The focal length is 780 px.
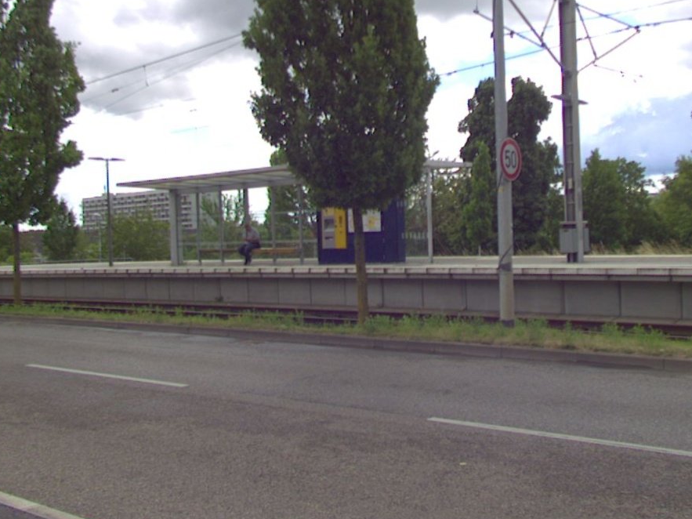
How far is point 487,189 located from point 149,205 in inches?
1006

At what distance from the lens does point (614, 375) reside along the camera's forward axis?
8568mm

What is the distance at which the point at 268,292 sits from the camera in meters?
22.0

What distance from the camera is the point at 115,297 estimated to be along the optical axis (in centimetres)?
2669

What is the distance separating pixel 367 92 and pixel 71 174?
11.1 meters

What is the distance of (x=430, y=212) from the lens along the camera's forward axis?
21058 mm

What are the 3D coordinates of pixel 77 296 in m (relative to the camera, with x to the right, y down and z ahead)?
(-9.60, 1.30, 28.11)

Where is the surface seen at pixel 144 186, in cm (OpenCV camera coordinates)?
(-652, -229, 2532)

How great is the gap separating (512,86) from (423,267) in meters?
28.5

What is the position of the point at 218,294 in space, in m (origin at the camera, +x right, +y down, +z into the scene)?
(-3.78, 1.00, 23.31)

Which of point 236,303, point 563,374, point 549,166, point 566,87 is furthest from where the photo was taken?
point 549,166

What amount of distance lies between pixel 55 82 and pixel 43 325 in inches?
268

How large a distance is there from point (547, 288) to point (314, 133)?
7.11 meters

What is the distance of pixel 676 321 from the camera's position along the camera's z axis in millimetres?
15101

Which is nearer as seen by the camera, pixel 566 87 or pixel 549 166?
pixel 566 87

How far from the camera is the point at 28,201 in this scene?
1948 cm

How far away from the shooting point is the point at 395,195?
1265cm

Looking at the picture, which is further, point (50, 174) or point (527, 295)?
point (50, 174)

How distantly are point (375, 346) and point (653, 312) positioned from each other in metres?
7.15

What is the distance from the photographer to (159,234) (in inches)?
2039

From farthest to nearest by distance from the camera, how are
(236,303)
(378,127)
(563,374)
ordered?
(236,303) > (378,127) > (563,374)

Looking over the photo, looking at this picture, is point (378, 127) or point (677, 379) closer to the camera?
point (677, 379)

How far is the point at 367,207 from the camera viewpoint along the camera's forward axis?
12.6 meters
